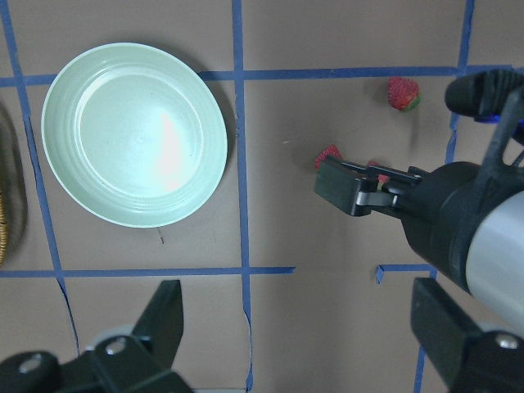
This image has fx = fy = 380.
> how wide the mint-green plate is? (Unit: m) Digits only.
0.194
